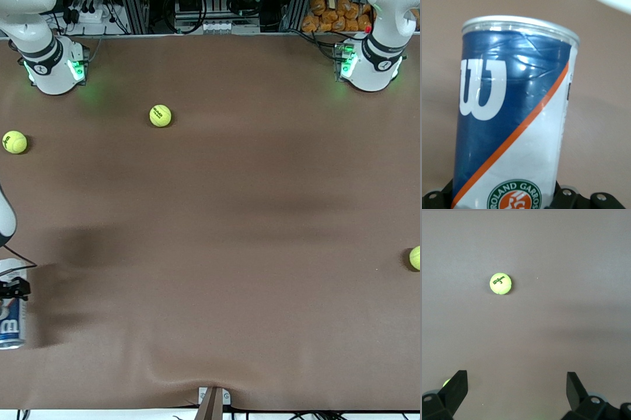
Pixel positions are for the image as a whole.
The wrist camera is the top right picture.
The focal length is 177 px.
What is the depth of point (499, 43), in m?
0.089
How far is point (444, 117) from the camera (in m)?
0.249
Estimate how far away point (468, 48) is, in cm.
9.7
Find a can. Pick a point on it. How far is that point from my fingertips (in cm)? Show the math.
Where the fingertips would meet: at (505, 173), depth ≈ 16.4 cm
Can: at (513, 122), depth ≈ 9.4 cm
Forward = object depth - fingertip depth = 9.4 - 16.4 = -7.0 cm
Right of the fingertips ≈ 0.9 cm
Down from the fingertips ≈ -5.3 cm
Distance = √(forward² + right² + down²) = √((-7.0)² + 0.9² + (-5.3)²) = 8.8 cm
